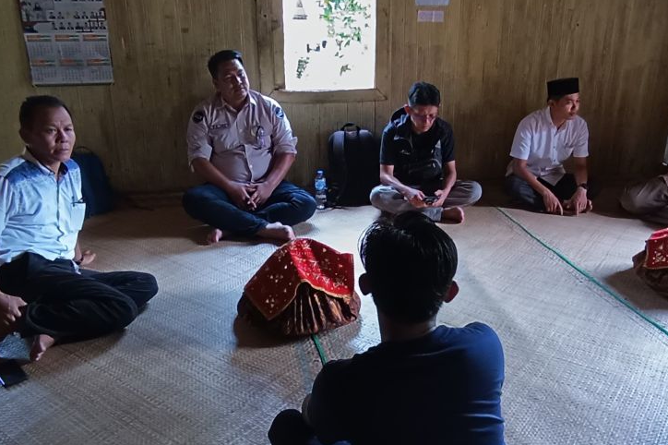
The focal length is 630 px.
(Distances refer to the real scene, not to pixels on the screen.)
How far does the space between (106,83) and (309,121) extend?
1.20 metres

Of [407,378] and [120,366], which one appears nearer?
[407,378]

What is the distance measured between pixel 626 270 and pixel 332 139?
1880mm

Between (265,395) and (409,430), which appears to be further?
(265,395)

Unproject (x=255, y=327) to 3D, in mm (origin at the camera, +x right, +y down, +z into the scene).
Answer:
(-308, 415, 2519)

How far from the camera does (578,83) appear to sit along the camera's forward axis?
3.84m

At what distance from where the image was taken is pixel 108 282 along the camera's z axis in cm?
261

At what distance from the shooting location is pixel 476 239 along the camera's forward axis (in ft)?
11.1

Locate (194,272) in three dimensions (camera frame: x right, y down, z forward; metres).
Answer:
(-0.66, 0.24, 3.04)

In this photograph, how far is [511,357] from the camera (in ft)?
7.42

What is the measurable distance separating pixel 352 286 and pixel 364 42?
2030 mm

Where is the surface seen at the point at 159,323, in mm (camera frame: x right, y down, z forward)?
(-694, 405, 2570)

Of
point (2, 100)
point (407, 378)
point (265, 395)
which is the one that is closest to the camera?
point (407, 378)

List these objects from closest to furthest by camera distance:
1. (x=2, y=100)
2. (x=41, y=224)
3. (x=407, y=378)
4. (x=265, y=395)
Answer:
(x=407, y=378), (x=265, y=395), (x=41, y=224), (x=2, y=100)

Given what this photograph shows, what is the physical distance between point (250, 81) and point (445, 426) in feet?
10.1

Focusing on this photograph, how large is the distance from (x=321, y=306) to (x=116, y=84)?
2.10 m

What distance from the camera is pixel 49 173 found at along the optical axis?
7.99ft

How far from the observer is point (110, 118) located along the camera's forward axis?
3837mm

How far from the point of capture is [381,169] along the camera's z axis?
370cm

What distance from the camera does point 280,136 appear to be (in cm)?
368

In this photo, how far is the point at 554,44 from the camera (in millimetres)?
4180

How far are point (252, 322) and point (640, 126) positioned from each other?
11.0ft

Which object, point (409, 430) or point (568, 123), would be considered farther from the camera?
point (568, 123)
